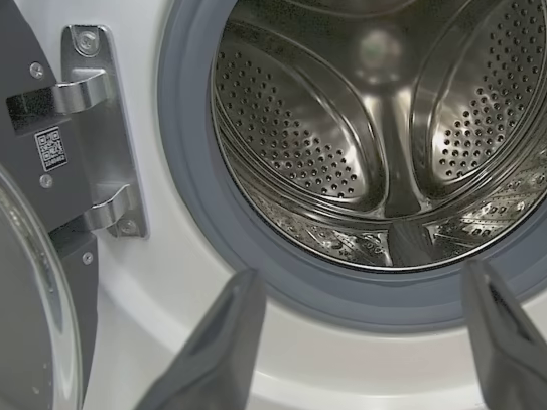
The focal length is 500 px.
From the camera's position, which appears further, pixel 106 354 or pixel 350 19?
pixel 350 19

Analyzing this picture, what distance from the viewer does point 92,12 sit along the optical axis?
0.314 metres

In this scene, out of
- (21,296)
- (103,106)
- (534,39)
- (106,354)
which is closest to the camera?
(21,296)

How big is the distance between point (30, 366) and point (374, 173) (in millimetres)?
545

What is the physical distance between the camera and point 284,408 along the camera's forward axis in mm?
424

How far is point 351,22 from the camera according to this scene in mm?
612

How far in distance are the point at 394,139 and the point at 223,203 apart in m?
0.379

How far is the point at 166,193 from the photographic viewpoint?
36.8 cm

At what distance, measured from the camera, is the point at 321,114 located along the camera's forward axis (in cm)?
68.1

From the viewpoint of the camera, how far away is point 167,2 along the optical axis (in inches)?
12.10

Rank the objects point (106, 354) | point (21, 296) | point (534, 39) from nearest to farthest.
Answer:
point (21, 296) < point (106, 354) < point (534, 39)

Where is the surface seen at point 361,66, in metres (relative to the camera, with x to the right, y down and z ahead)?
(0.114, -0.181, 0.636)

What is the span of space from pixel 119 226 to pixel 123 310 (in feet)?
0.215

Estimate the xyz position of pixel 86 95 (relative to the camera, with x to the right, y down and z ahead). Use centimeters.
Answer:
(-10.8, -6.5, 31.4)

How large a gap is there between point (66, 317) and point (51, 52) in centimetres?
18.5

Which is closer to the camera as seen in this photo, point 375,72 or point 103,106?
point 103,106

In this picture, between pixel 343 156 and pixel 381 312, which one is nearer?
pixel 381 312

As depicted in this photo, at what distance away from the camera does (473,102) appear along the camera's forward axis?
0.635 m

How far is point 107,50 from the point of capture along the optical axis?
0.321m

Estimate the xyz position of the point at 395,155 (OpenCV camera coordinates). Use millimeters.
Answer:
(172, -70, 684)

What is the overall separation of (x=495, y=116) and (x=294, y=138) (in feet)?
0.924

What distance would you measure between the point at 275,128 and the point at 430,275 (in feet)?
1.156

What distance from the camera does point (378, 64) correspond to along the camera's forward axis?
0.630 meters
